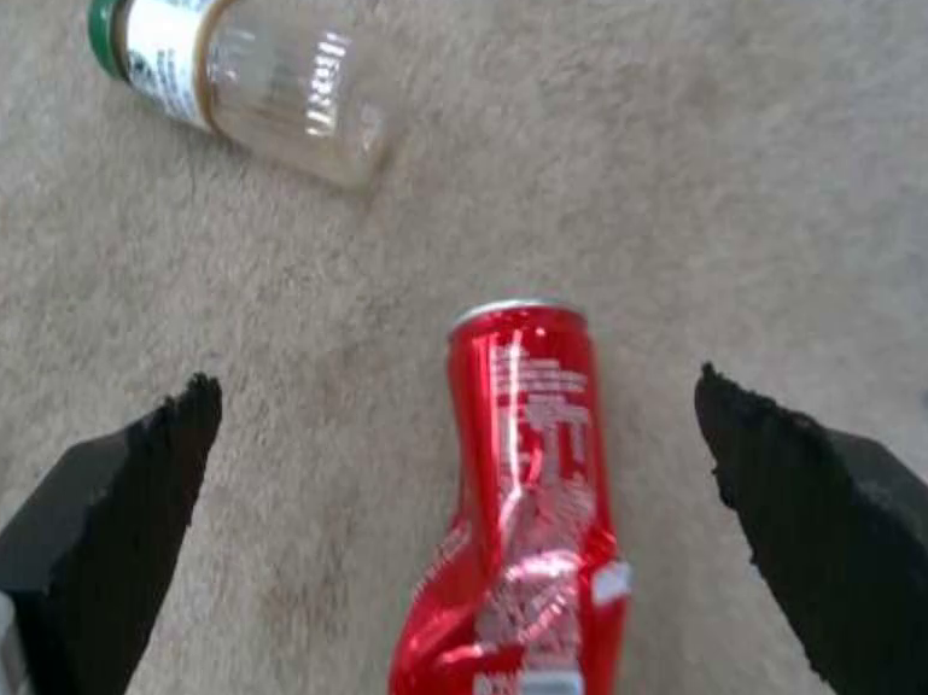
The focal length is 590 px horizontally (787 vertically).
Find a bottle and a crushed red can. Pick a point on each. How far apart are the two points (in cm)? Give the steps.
Bottle: at (232, 74), depth ≈ 27.3 cm
Crushed red can: at (521, 532), depth ≈ 18.8 cm
Difference across the image ≈ 18.9 cm
Depth difference = 27.3 − 18.8 = 8.5 cm
Straight-line distance = √(difference across the image² + depth difference²) = √(18.9² + 8.5²) = 20.7 cm
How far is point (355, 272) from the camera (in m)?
0.268
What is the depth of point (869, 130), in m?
0.228
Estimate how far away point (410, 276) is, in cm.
26.1
